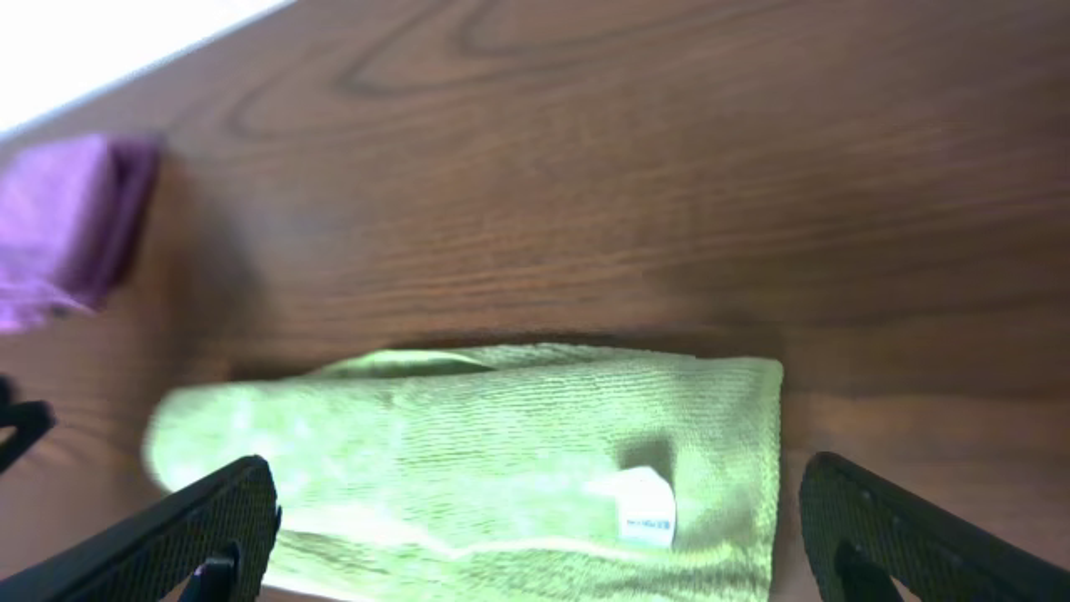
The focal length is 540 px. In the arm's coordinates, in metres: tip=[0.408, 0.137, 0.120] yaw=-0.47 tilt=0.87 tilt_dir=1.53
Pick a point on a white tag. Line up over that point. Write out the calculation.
White tag: at (641, 490)
Where the gripper would land: (660, 496)
Error right in the image ≈ -0.006 m
Error up in the image ≈ 0.001 m
Image right, in the arm's axes = (cos(yaw), sin(yaw)) = (cos(-0.47), sin(-0.47)) = (0.892, -0.453)
Image up, in the arm's axes = (-sin(yaw), cos(yaw)) = (0.453, 0.892)
Move = error right × image right + error up × image up = -0.006 × (0.892, -0.453) + 0.001 × (0.453, 0.892) = (-0.005, 0.004) m
New position = tip + move = (0.408, 0.137) + (-0.005, 0.004) = (0.403, 0.141) m
Length of the move = √((-0.005)² + 0.004²) = 0.006 m
Lined up already (within 0.02 m)? 0.006 < 0.02, so yes
